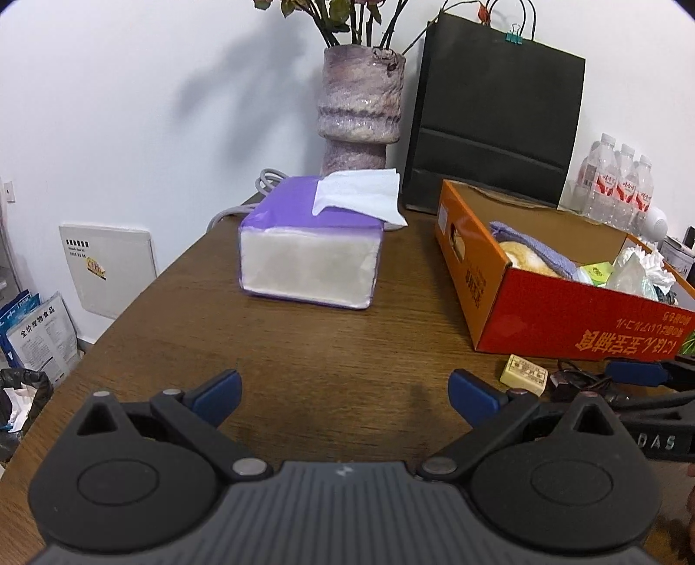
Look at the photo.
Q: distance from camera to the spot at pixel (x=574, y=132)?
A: Depth: 37 centimeters.
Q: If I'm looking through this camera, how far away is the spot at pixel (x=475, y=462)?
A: I'd estimate 6 centimeters.
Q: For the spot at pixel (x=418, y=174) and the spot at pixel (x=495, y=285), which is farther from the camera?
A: The spot at pixel (x=418, y=174), I'd say.
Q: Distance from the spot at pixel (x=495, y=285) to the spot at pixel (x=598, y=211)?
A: My estimate is 53 centimeters.
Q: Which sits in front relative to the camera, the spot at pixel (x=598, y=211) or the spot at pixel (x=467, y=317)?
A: Closer: the spot at pixel (x=467, y=317)
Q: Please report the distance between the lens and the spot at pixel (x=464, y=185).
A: Depth: 37 centimeters.
